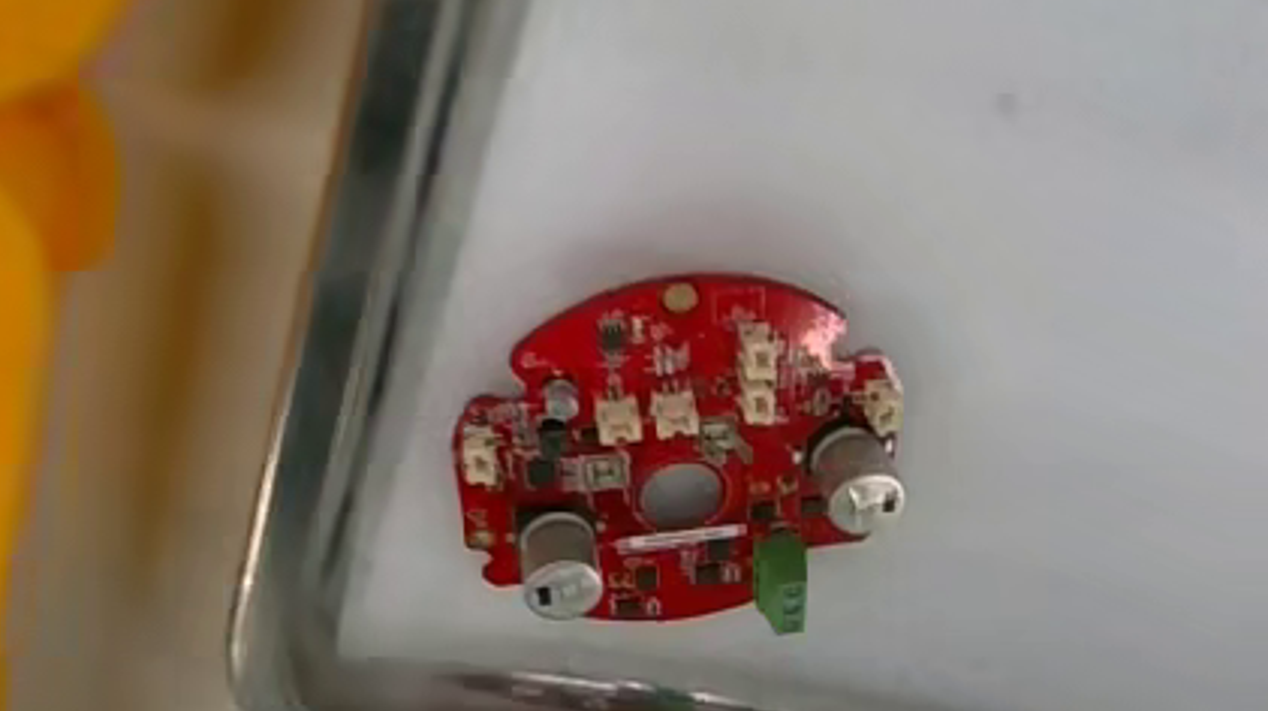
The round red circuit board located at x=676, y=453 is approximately 8.8 centimetres in width.
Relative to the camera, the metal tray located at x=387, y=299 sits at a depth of 22.5 centimetres.
